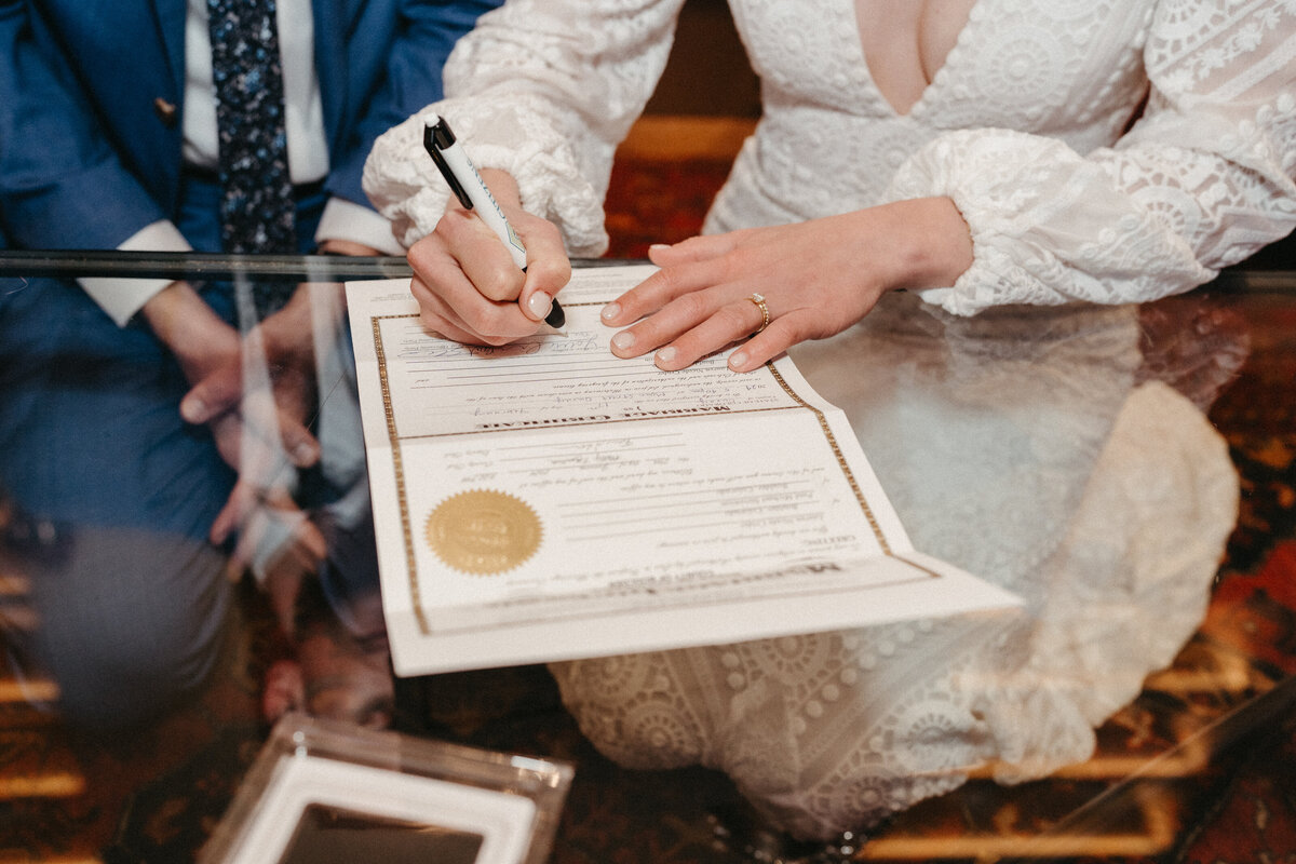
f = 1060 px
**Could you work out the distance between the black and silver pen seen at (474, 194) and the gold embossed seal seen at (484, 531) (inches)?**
about 6.9 in

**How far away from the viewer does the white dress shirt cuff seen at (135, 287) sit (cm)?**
about 59.4 cm

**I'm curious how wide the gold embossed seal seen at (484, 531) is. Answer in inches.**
about 1.8 in

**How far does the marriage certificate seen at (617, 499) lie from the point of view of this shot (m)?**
about 0.433 m

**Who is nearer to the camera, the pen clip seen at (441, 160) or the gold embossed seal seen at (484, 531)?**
the gold embossed seal

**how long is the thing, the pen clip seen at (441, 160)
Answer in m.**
about 0.039 m

